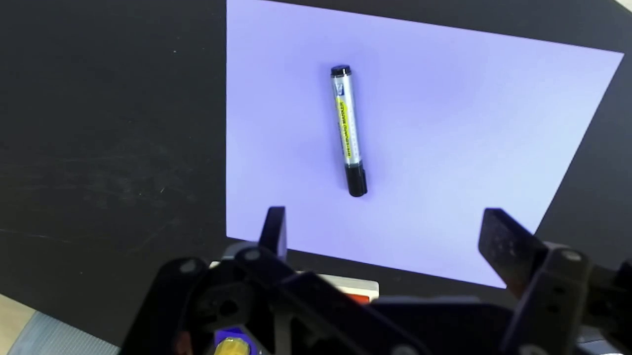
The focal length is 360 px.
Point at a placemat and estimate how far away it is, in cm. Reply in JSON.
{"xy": [444, 123], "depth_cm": 33.4}
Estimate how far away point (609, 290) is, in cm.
11.0
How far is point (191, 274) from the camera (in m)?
0.102
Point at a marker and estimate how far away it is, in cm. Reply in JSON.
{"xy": [348, 129], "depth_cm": 33.2}
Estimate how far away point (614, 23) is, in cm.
28.2
